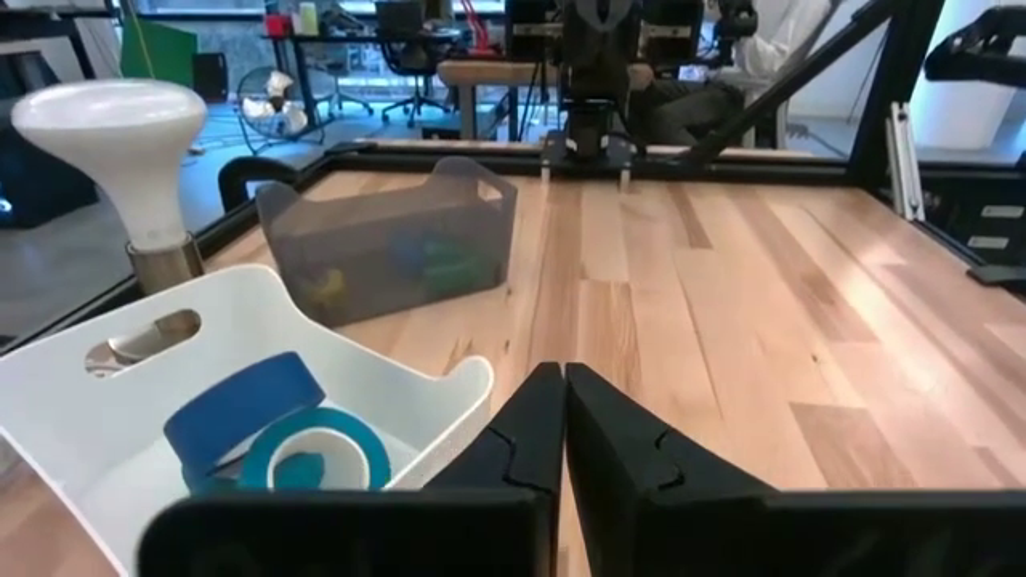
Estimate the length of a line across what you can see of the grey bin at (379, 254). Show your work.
Physical size: about 18.1 cm
Edges: (274, 259), (514, 224)
Size in the image = sqrt((514 - 274)^2 + (259 - 224)^2) = 243 px
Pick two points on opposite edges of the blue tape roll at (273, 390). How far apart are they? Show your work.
Physical size: about 2.6 cm
Edges: (221, 382), (254, 433)
Size in the image = sqrt((254 - 221)^2 + (433 - 382)^2) = 61 px
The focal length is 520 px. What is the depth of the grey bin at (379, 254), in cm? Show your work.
Depth = focal length * physical size / size in the image = 520 * 18.1 / 243 = 38.7 cm
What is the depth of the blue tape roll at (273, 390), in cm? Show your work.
Depth = focal length * physical size / size in the image = 520 * 2.6 / 61 = 22.2 cm
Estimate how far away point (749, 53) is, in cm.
201.2
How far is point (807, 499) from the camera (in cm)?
3.6
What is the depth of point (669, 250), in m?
0.518
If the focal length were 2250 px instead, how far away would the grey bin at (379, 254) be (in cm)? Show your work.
Depth = focal length * physical size / size in the image = 2250 * 18.1 / 243 = 167.6 cm
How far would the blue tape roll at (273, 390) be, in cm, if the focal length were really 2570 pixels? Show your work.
Depth = focal length * physical size / size in the image = 2570 * 2.6 / 61 = 109.5 cm
